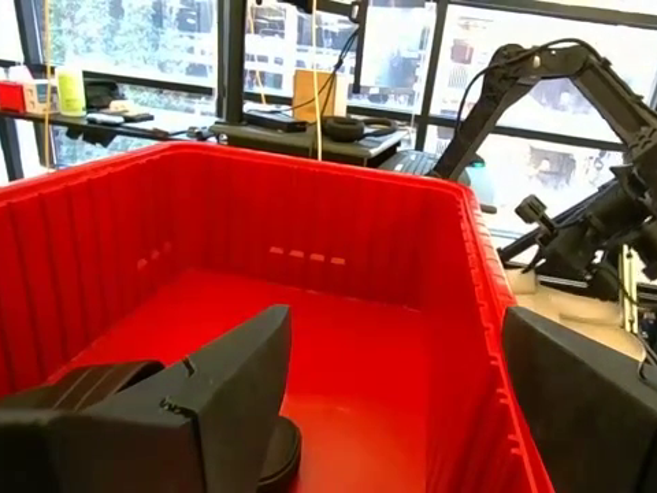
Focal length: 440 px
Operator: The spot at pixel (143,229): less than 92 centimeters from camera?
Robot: yes
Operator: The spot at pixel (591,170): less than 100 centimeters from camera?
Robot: no
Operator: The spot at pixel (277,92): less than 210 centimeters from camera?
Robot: no
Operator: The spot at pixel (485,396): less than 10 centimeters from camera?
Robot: no
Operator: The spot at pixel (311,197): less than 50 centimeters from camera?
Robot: no
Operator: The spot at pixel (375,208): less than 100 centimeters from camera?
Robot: yes
